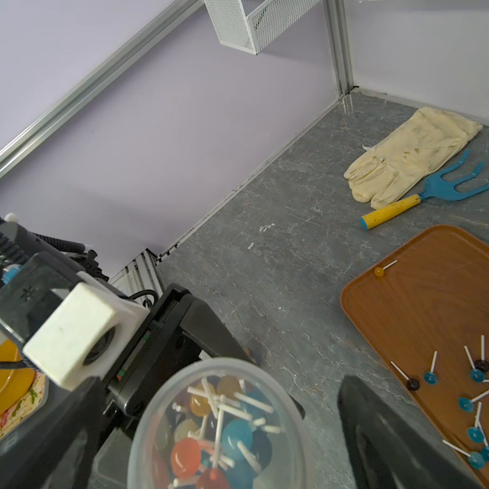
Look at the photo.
the brown tray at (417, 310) left/right from fingers (millimetres; count right as positive): +294
the brown tray distance from viewpoint (millimetres): 412
